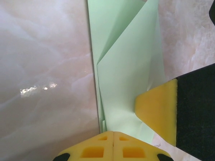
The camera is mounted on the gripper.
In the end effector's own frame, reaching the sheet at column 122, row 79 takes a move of 7 millimetres right, 28 millimetres up and 36 millimetres forward.
